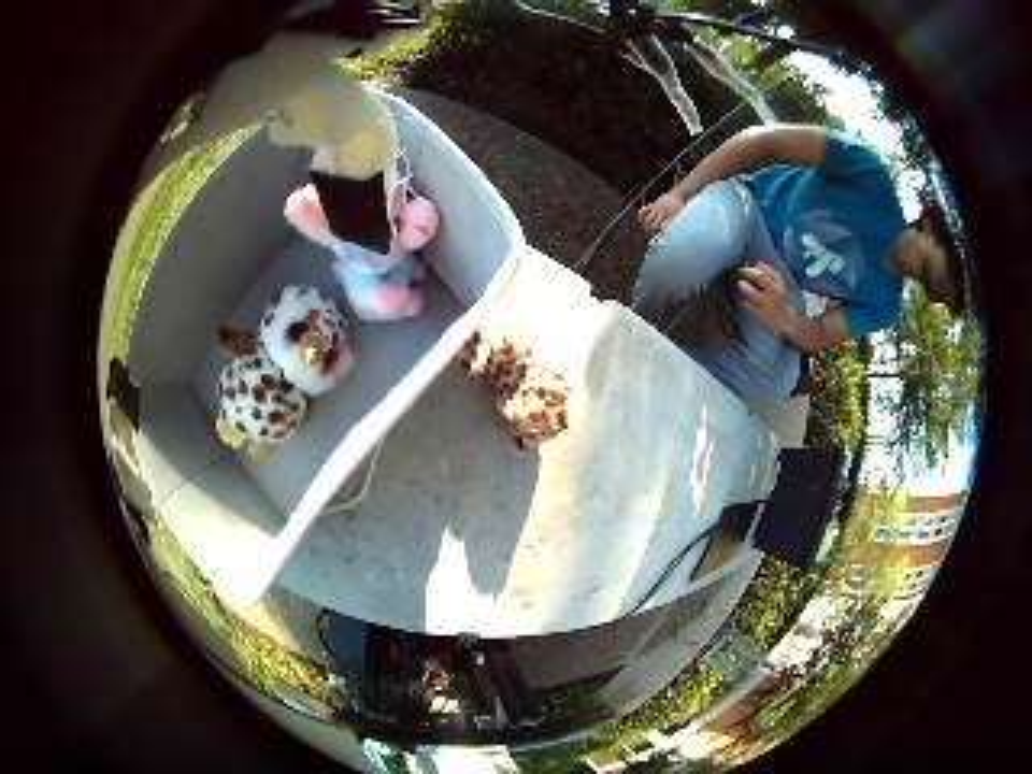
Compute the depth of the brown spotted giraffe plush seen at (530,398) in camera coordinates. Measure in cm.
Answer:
22.6 centimeters.
